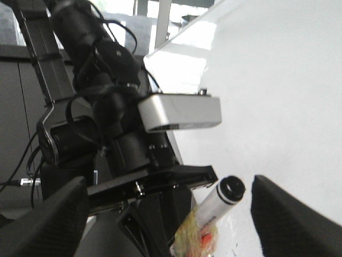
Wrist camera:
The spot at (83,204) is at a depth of 10.6 cm.
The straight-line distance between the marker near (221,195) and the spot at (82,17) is 24.9 cm.
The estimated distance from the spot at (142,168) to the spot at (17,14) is 35.8 cm.
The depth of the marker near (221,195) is 15.5 cm.
